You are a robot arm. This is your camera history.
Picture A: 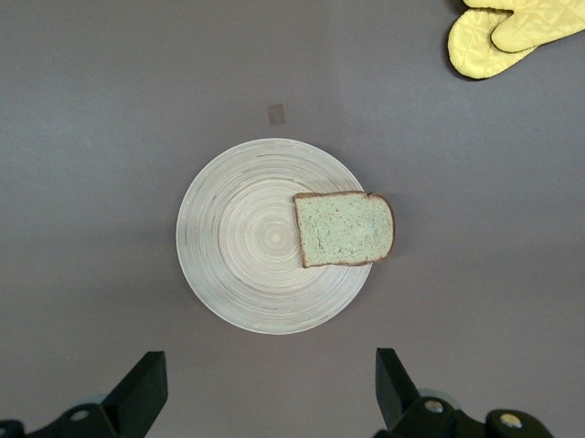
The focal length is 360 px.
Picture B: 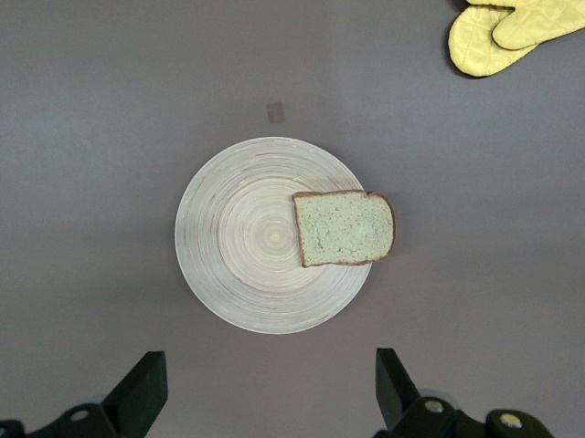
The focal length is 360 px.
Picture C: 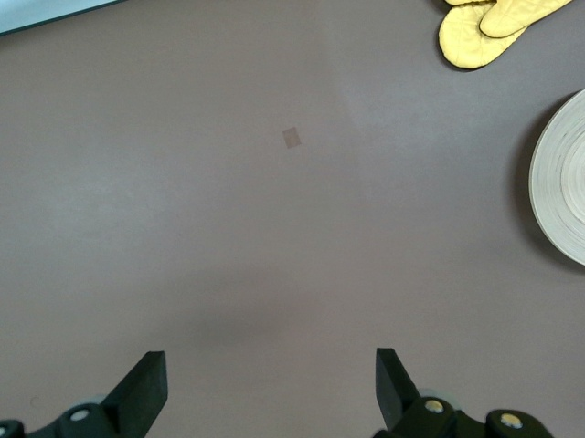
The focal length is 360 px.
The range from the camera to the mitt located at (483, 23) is 20.6 inches.
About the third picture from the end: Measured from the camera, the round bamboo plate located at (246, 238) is 22.1 inches away.
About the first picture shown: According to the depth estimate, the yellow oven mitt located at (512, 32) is 19.4 inches from the camera.
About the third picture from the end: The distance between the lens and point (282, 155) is 20.4 inches.
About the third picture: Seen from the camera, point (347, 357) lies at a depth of 24.0 inches.
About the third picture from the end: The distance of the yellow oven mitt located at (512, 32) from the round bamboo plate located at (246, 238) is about 19.1 inches.
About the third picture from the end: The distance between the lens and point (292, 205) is 21.7 inches.
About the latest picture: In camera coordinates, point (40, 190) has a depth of 24.4 inches.
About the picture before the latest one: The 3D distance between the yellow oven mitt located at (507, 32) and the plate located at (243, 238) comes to 19.0 inches.
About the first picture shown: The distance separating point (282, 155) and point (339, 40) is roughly 7.6 inches.
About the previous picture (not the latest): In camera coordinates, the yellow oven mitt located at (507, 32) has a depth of 19.3 inches.
